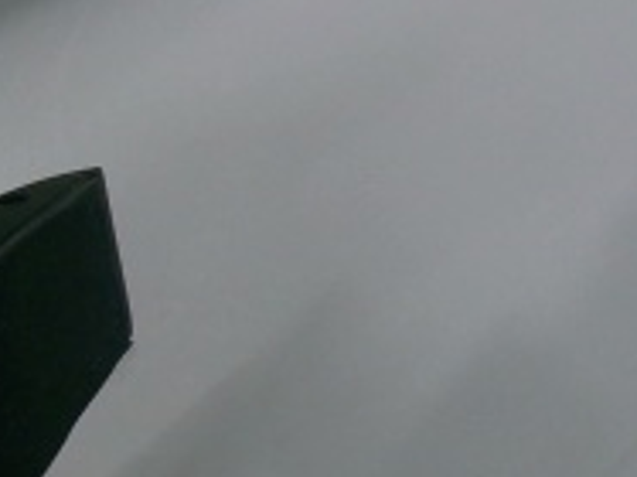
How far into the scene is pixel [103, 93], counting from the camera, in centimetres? 16 centimetres
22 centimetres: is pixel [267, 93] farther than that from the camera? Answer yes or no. no
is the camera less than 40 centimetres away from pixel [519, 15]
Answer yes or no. yes
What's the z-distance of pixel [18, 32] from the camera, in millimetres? 172 millimetres
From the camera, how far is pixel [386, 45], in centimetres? 16 centimetres
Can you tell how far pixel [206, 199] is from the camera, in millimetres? 147 millimetres
